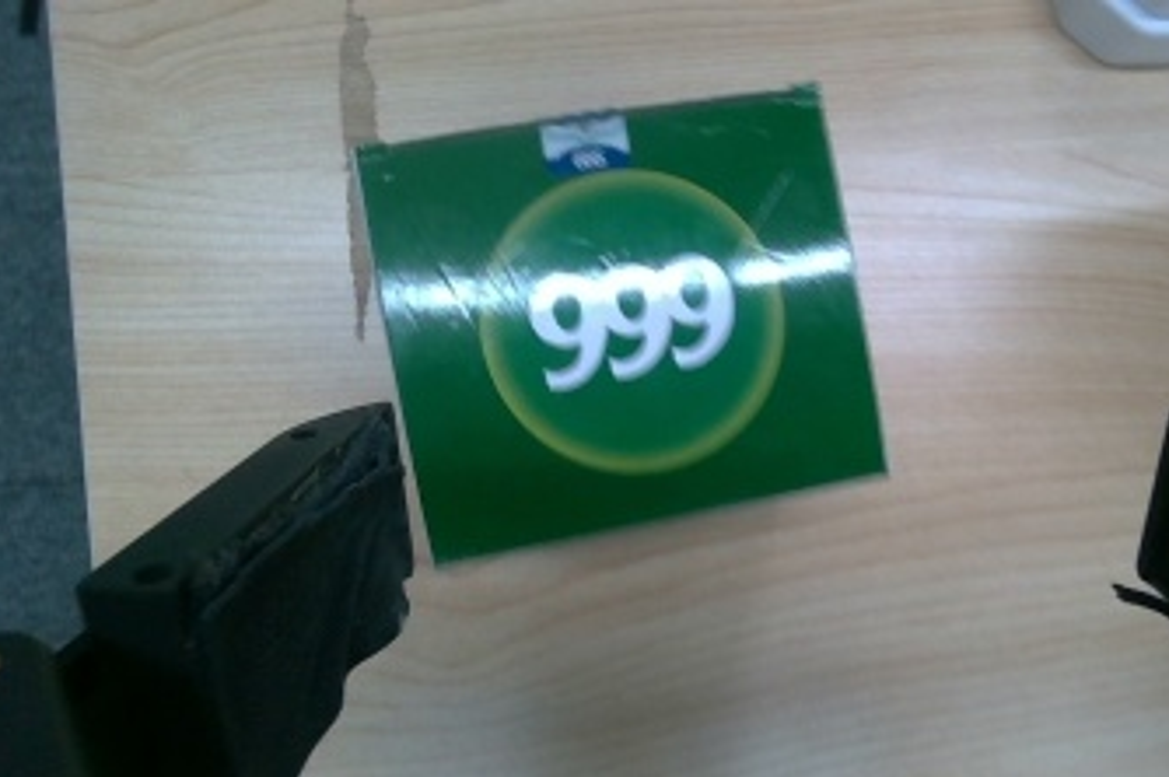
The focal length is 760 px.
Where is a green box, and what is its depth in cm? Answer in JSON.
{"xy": [610, 250], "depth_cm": 13.5}
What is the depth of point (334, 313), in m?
0.203
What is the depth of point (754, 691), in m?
0.215
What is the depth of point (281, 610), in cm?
6.7
